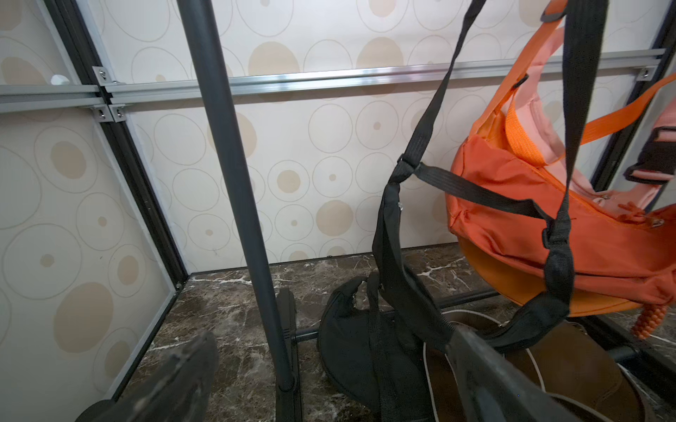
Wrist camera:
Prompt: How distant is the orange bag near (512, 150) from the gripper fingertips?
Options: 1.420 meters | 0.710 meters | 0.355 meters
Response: 0.355 meters

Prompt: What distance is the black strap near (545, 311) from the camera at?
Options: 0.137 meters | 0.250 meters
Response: 0.250 meters

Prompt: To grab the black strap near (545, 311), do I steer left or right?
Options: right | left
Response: right

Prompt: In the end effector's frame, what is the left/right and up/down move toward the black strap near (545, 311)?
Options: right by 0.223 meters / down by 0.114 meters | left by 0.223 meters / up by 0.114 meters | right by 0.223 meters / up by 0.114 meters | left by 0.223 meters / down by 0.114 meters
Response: right by 0.223 meters / down by 0.114 meters

